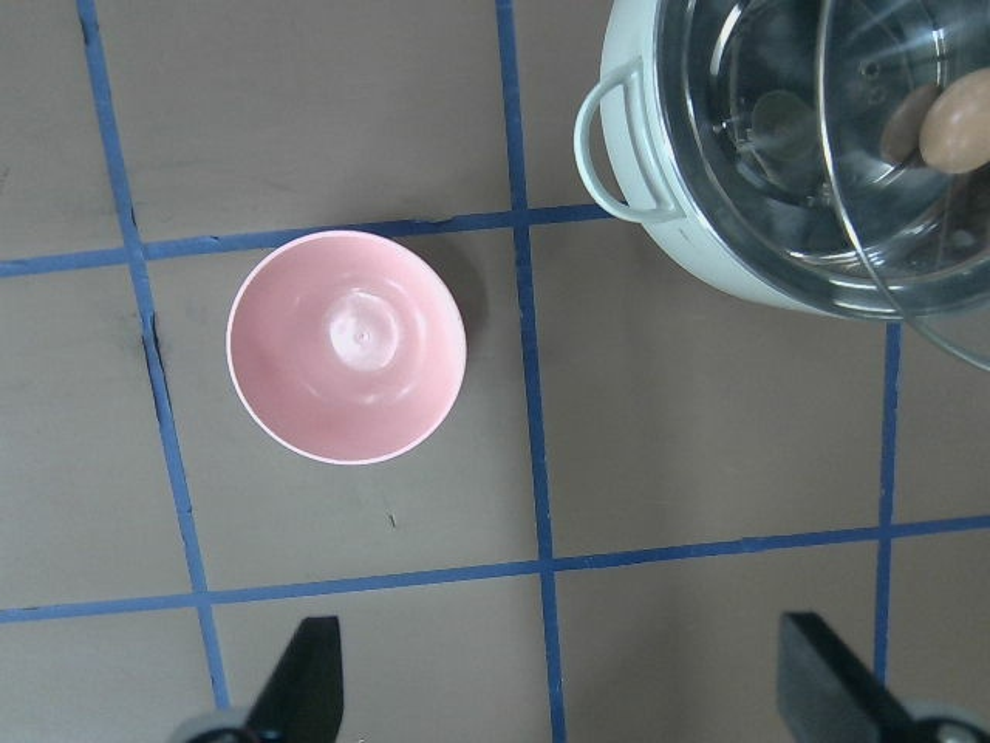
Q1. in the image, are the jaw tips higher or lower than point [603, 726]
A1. higher

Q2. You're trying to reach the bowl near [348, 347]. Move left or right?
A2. left

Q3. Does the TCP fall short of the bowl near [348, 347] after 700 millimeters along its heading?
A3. no

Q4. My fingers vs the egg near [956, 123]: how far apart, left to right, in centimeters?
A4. right 23 centimeters

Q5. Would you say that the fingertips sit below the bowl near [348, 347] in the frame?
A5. yes

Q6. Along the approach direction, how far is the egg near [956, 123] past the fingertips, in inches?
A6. around 9 inches

